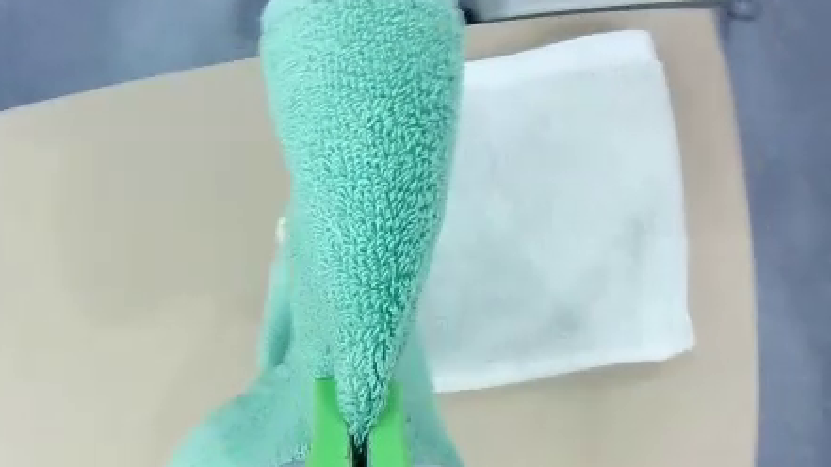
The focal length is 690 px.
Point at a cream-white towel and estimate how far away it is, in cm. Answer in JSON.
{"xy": [558, 264], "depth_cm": 38.9}
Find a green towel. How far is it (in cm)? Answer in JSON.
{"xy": [362, 38], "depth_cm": 13.2}
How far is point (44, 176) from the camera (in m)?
0.424
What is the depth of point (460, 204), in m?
0.394
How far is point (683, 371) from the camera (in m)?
0.386
